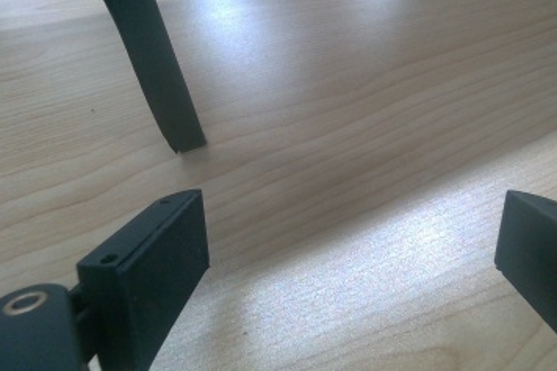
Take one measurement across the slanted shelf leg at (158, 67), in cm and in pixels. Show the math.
Actual span ≈ 1.4 cm
Opposite edges: (138, 76), (175, 60)
Span in pixels = √((175 − 138)² + (76 − 60)²) = 40 px
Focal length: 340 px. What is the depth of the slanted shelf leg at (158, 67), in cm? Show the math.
Depth = focal length × actual span / span in pixels = 340 × 1.4 / 40 = 11.9 cm
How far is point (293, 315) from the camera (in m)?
0.110
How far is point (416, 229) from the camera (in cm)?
12.9
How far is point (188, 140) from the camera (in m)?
0.145
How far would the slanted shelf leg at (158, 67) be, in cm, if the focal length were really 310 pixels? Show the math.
Depth = focal length × actual span / span in pixels = 310 × 1.4 / 40 = 10.8 cm
